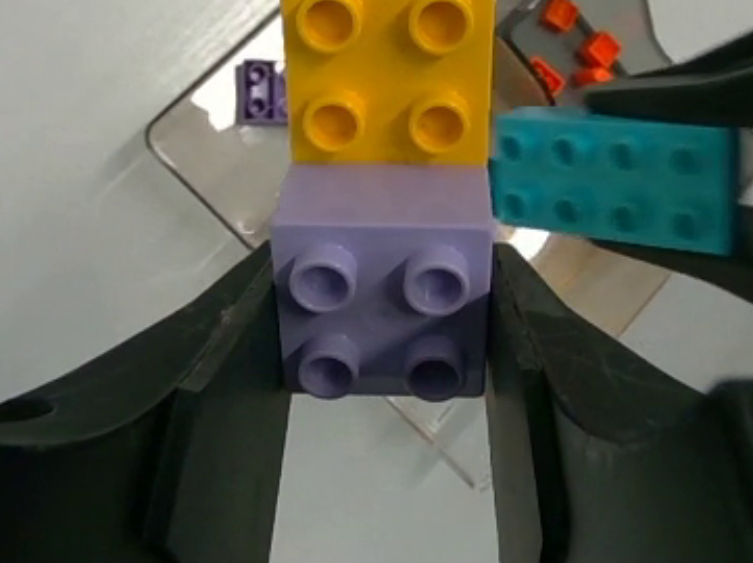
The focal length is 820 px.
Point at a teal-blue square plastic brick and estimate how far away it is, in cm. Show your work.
Pixel: (572, 172)
Opposite edges: (607, 238), (621, 118)
Size in pixels = sqrt((621 - 607)**2 + (238 - 118)**2) = 121 px
Actual size ~ 3.2 cm
Depth = focal length * actual size / size in pixels = 820 * 3.2 / 121 = 21.7 cm
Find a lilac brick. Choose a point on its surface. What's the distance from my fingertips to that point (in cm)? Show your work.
Where the fingertips would meet: pixel (386, 257), depth ~ 14.9 cm
Lilac brick: pixel (382, 245), depth ~ 11.7 cm
Ahead = object depth - fingertip depth = 11.7 - 14.9 = -3.2 cm
Right of the fingertips ~ 0.1 cm
Down from the fingertips ~ -0.5 cm
Total distance = sqrt(ahead**2 + right**2 + down**2) = sqrt((-3.2)**2 + 0.1**2 + (-0.5)**2) = 3.2 cm
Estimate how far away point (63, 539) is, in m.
0.056
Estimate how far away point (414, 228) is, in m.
0.116
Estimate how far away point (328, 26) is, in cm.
12.1
